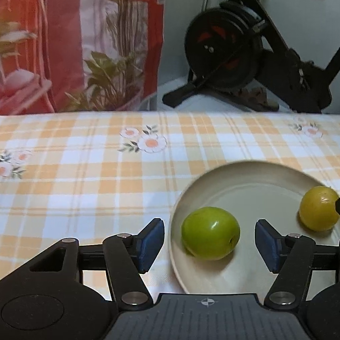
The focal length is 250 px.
Question: The table @ [78, 172] vs the green fruit @ [210, 233], which is nearer the lens?
Answer: the green fruit

Question: I'm curious how wide the green fruit @ [210, 233] is.
Answer: 0.049 meters

Question: Need to know the nearer one: the beige plate @ [280, 172] or the black exercise bike @ [264, 48].
Answer: the beige plate

